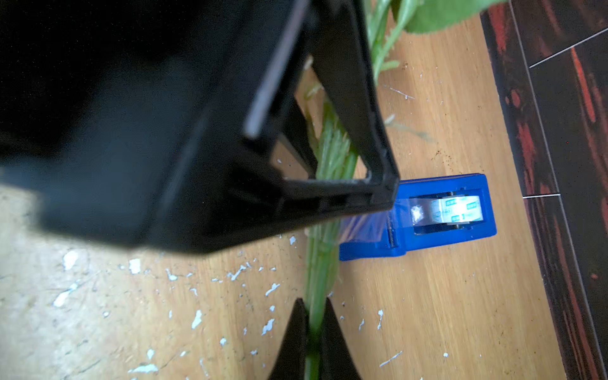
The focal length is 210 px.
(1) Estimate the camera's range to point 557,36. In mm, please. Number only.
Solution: 380
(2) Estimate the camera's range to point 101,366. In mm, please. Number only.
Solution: 118
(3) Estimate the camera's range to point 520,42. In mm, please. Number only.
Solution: 422
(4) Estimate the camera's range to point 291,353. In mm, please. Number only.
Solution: 66
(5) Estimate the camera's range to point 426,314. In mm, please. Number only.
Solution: 240
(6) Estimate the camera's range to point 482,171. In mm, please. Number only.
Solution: 348
